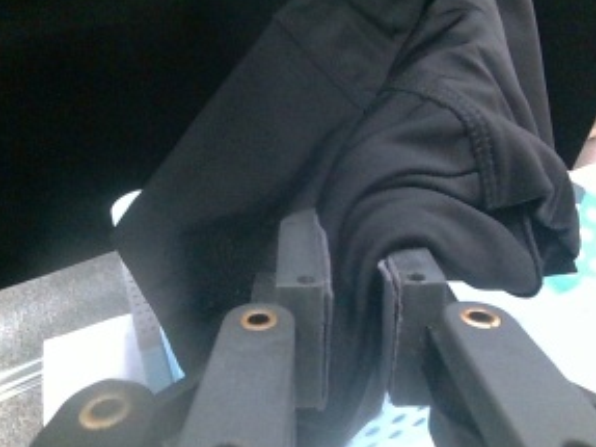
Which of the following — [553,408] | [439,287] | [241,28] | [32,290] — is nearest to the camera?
[553,408]

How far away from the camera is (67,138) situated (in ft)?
3.137

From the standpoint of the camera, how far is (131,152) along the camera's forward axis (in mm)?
1035

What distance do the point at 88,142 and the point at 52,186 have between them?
13.2cm

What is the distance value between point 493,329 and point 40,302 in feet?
4.647

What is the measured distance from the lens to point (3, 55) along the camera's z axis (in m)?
0.829

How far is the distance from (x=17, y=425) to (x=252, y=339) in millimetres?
1210

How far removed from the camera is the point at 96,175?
1.032m

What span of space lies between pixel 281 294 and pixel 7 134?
40.53 inches

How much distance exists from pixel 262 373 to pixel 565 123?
4.431 feet

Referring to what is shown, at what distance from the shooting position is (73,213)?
1.065 metres

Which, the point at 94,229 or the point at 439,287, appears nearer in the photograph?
the point at 439,287

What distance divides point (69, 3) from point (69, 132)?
0.833 feet

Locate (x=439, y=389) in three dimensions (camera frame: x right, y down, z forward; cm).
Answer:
(2.3, 2.7, 7.4)

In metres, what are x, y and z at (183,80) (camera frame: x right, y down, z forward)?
(-0.250, -0.315, 0.989)

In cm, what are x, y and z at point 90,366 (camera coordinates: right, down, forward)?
(-14.0, 9.7, 30.4)

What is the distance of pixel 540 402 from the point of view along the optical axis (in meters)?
0.053

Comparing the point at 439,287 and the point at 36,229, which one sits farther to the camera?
the point at 36,229

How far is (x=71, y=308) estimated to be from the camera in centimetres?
122.9

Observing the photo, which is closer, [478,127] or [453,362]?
[453,362]

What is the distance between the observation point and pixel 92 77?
2.987ft

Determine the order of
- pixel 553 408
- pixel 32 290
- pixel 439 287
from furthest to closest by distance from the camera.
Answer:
pixel 32 290, pixel 439 287, pixel 553 408

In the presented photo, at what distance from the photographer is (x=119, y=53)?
905 mm
